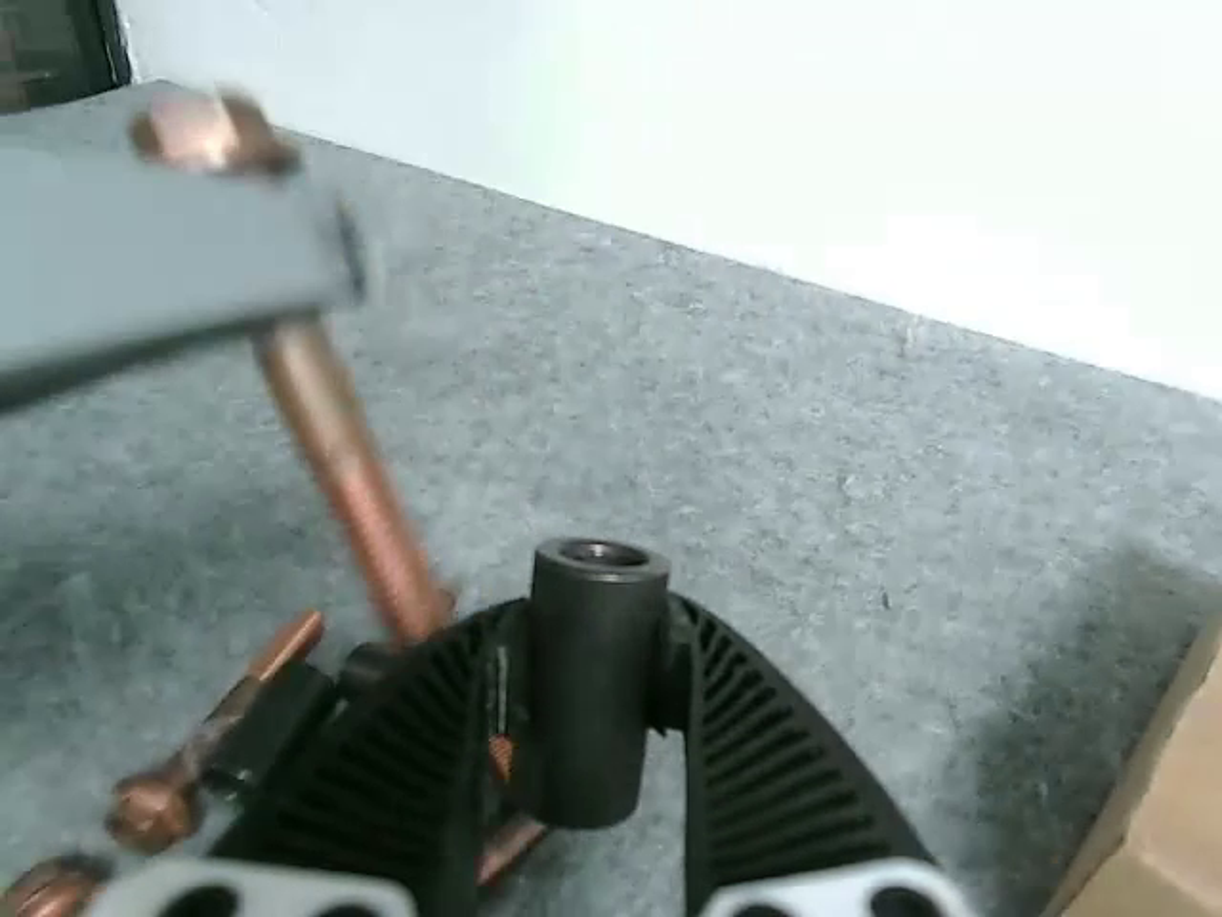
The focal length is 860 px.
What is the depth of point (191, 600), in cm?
25.7
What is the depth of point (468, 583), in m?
0.270
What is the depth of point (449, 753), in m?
0.093
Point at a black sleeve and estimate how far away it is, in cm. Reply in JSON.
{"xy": [596, 673], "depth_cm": 11.7}
